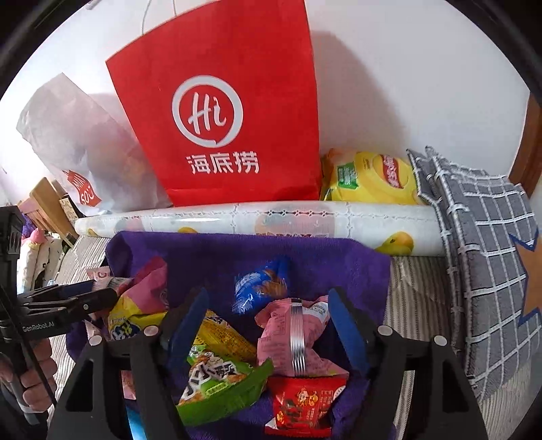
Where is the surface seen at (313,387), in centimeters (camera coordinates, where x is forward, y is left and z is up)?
(11.4, -3.1, -10.5)

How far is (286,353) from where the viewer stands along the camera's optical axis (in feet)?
0.40

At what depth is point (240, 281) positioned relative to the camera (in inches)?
8.13

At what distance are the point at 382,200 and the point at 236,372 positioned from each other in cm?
24.2

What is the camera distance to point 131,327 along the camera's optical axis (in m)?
0.14

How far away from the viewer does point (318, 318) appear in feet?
0.48

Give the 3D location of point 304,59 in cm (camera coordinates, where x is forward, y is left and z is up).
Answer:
(12.0, -2.9, 14.1)

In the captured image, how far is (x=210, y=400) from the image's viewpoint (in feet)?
0.27

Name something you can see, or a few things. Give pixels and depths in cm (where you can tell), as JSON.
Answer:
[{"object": "yellow chip bag", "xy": [369, 179], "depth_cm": 24.4}, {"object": "grey checked cushion", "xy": [487, 257]}, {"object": "pink wrapper", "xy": [295, 335], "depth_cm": 12.8}, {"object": "blue cookie packet", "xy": [261, 287], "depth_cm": 19.2}, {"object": "red packet", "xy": [305, 406], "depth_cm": 10.8}]

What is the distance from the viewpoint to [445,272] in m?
0.19

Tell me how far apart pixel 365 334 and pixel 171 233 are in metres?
0.24

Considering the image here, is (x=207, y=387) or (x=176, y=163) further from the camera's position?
(x=176, y=163)

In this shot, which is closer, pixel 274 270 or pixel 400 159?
pixel 274 270

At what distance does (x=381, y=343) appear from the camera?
65 mm

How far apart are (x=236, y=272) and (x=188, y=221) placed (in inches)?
3.33

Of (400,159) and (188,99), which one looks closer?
(188,99)

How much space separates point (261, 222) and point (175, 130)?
0.15 meters

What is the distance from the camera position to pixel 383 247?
19.8 centimetres
